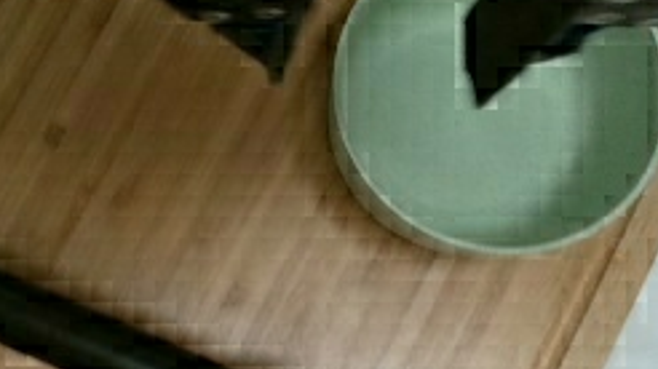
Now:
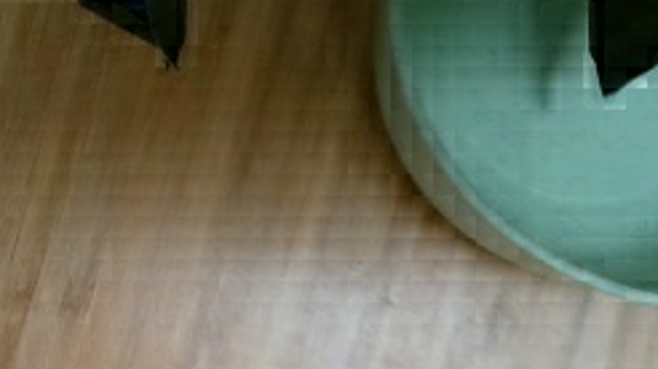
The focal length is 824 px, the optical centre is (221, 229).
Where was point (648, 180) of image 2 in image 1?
[478, 201]
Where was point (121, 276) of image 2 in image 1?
[152, 191]
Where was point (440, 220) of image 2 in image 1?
[352, 200]
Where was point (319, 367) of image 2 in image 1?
[260, 272]
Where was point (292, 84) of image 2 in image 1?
[281, 100]
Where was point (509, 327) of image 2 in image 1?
[379, 273]
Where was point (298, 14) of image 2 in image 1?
[294, 60]
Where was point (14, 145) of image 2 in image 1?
[105, 99]
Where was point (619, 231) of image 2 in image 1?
[454, 227]
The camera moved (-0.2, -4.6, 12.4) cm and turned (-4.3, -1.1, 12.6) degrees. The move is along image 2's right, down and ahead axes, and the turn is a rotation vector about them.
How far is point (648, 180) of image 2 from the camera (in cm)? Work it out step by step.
In image 1: (478, 201)
Lens distortion: small
With the camera's turn undone = (478, 201) rotated by (4.3, 1.1, -12.6) degrees = (478, 81)
Shift in x = 478 − 648 = -170 px
Pixels from centre = 478 − 221 = 257 px
Depth = (focal length × move right − pixels from centre × move ahead) ÷ shift = (824 × (-0.2) − 257 × 12.4) ÷ (-170) = (-164.8 − 3186.8) ÷ (-170) = -3351.6 ÷ (-170) = 19.7 cm
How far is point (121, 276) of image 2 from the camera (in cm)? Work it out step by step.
In image 1: (152, 191)
Lens distortion: small
With the camera's turn undone = (152, 191) rotated by (4.3, 1.1, -12.6) degrees = (154, 144)
Shift in y = 144 − 276 = -132 px
Pixels from centre = 144 − 229 = -85 px
Depth = (focal length × move down − pixels from centre × move ahead) ÷ shift = (824 × (-4.6) − (-85) × 12.4) ÷ (-132) = (-3790.4 − (-1054)) ÷ (-132) = -2736.4 ÷ (-132) = 20.7 cm
